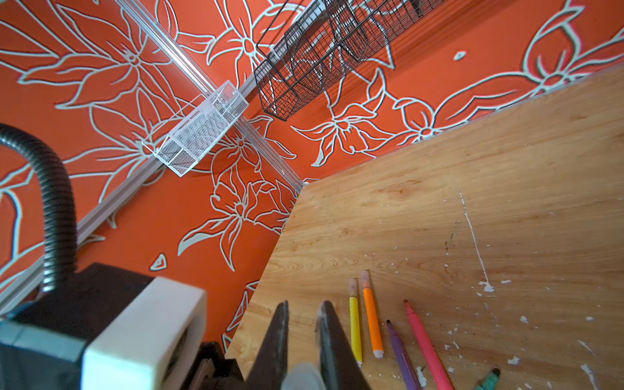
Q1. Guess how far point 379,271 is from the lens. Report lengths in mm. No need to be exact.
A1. Approximately 416 mm

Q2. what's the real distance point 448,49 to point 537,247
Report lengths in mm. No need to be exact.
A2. Approximately 385 mm

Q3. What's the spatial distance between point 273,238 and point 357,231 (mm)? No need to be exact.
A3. Approximately 377 mm

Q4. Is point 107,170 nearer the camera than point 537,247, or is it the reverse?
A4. Point 537,247

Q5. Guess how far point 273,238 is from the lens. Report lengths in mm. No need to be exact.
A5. Approximately 806 mm

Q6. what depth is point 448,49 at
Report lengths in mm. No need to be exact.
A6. Approximately 456 mm

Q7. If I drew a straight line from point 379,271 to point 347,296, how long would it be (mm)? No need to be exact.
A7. Approximately 78 mm

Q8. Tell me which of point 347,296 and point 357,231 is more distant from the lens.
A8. Point 357,231

